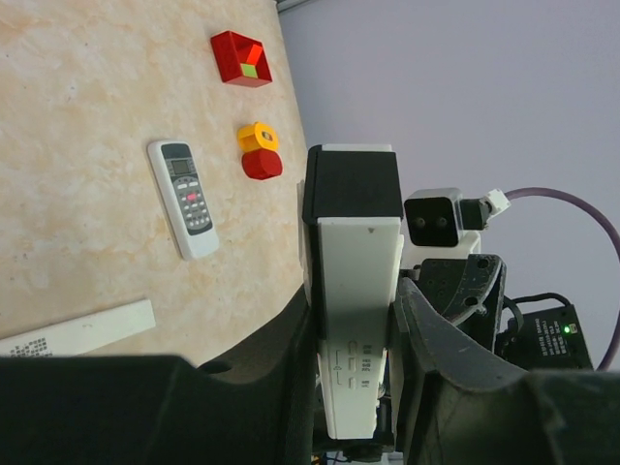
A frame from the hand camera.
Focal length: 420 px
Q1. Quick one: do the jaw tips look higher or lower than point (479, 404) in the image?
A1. The jaw tips are higher in the image.

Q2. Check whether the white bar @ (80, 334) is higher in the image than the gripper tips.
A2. No.

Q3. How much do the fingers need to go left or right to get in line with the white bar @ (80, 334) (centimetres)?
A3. Something like 22.7 cm to the left.

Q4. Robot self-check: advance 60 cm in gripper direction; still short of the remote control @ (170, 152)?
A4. no

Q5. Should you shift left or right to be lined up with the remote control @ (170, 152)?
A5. Looks like left.

